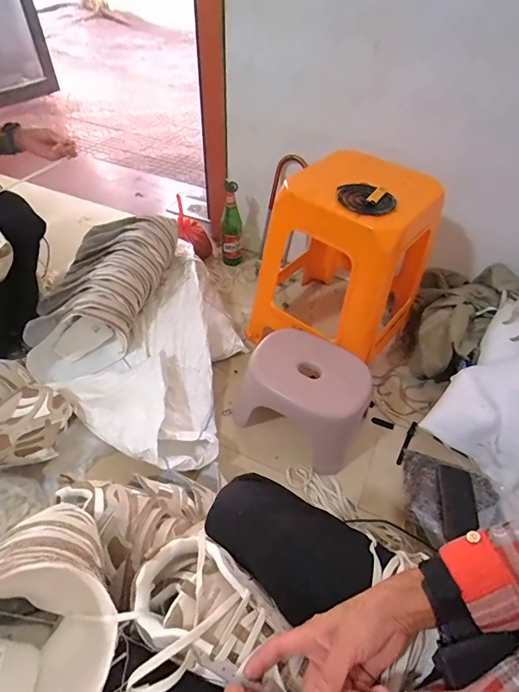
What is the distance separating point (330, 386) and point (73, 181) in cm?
183.5

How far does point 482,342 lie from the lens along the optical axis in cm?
103.5

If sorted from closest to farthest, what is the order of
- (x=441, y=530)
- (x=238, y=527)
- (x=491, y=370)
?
(x=238, y=527), (x=441, y=530), (x=491, y=370)

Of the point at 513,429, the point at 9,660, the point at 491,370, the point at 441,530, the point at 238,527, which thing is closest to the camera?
the point at 9,660

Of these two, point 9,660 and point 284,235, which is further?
point 284,235

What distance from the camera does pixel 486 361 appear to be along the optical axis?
1013 millimetres

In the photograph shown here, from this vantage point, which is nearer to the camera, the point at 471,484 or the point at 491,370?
the point at 471,484

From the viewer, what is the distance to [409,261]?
109.3 cm

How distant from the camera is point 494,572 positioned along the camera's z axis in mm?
344

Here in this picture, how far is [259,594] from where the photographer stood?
40.6cm

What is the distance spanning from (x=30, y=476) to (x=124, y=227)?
2.222ft

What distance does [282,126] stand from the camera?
1132mm

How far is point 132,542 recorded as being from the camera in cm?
53.9

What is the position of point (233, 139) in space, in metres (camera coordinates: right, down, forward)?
(-0.082, -0.641, 1.182)

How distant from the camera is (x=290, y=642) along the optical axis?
363mm

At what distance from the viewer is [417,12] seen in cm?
66.5

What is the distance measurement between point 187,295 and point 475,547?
3.010ft

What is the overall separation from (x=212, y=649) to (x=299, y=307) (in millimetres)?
1061

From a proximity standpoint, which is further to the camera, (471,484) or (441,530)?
(471,484)

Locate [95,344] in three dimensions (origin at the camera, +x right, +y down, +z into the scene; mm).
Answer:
(-443, -5, 1030)

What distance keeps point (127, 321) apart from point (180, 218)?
0.597 metres

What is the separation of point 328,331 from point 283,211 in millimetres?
559

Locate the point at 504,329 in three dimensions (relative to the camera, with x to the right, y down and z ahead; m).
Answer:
(0.672, -0.046, 1.049)
